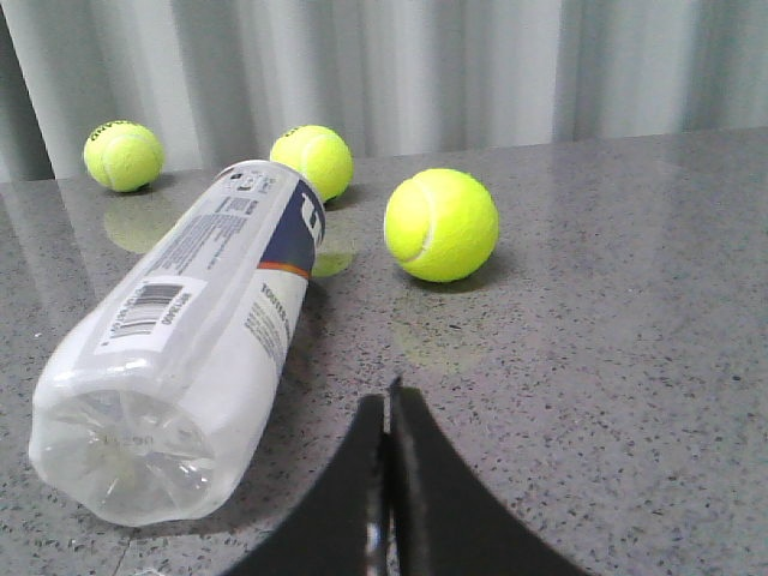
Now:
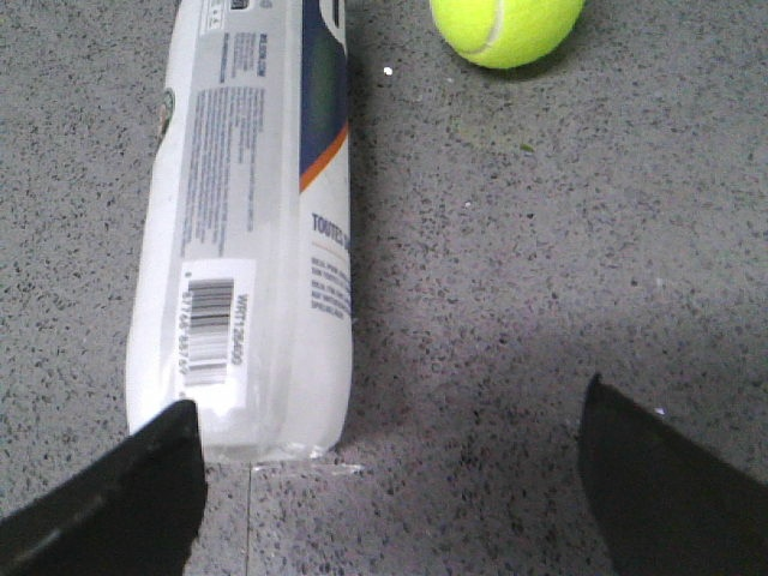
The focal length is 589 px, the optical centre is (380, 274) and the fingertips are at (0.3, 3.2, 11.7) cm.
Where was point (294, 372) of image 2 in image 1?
[215, 354]
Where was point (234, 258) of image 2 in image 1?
[189, 277]
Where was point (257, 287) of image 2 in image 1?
[202, 293]
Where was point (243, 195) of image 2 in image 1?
[210, 253]
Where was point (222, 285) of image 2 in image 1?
[172, 286]
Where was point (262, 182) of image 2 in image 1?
[229, 252]
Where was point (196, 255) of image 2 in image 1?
[158, 274]
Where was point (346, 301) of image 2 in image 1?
[276, 355]
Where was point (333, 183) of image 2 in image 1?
[286, 281]
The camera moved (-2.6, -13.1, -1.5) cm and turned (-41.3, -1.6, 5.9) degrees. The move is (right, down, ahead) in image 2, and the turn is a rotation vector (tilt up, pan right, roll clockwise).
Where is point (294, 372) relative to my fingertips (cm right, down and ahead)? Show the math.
In image 1: (215, 354)
Lens distortion: small
Without the rotation = (215, 354) rotated by (41.3, 1.6, -5.9) degrees = (191, -94)
Parallax in y = -94 - 372 = -466 px
Pixels from centre = -94 - 274 = -368 px
Depth = (focal length * move down - pixels from centre * move ahead) / parallax = (589 * (-13.1) - (-368) * (-1.5)) / (-466) = (-7715.9 - 552) / (-466) = -8267.9 / (-466) = 17.7 cm
Right of the camera = (x - centre x) * depth / focal length = (294 - 380) * 17.7 / 589 = -2.6 cm
Down from the camera = (y - centre y) * depth / focal length = (372 - 274) * 17.7 / 589 = 2.9 cm
Offset = (right, down, depth) - fingertips = (-2.6, 2.9, 17.7) - (0.3, 3.2, 11.7) = (-2.9, -0.3, 6.0) cm
Is that point where the fingertips would close? no
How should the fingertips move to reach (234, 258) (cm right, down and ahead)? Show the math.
In image 1: (189, 277)
Lens distortion: small
Without the rotation = (189, 277) rotated by (41.3, 1.6, -5.9) degrees = (127, -204)
Parallax in y = -204 - 258 = -462 px
Pixels from centre = -204 - 274 = -478 px
Depth = (focal length * move down - pixels from centre * move ahead) / parallax = (589 * (-13.1) - (-478) * (-1.5)) / (-462) = (-7715.9 - 717) / (-462) = -8432.9 / (-462) = 18.3 cm
Right of the camera = (x - centre x) * depth / focal length = (234 - 380) * 18.3 / 589 = -4.5 cm
Down from the camera = (y - centre y) * depth / focal length = (258 - 274) * 18.3 / 589 = -0.5 cm
Offset = (right, down, depth) - fingertips = (-4.5, -0.5, 18.3) - (0.3, 3.2, 11.7) = (-4.8, -3.7, 6.6) cm
Is that point where the fingertips would close? no
